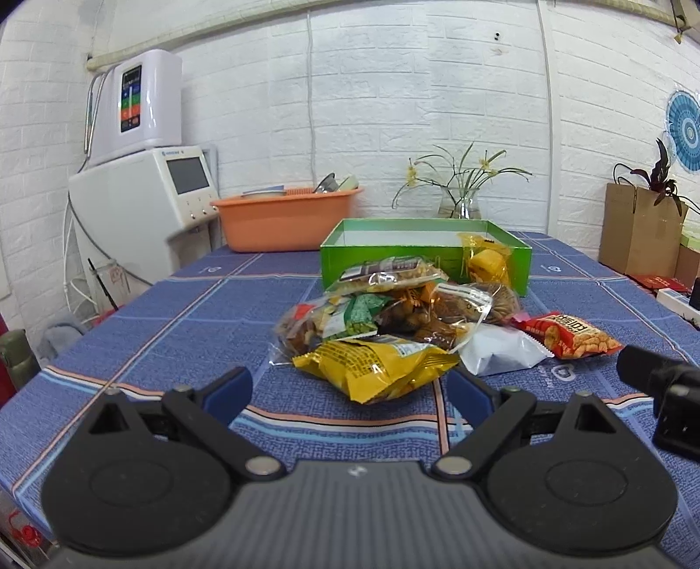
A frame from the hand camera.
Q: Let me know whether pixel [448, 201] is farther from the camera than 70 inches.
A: no
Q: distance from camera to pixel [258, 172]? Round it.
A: approximately 33 inches
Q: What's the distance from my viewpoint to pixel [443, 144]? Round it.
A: approximately 30 inches
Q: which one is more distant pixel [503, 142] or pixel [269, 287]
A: pixel [503, 142]
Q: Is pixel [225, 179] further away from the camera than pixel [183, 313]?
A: yes
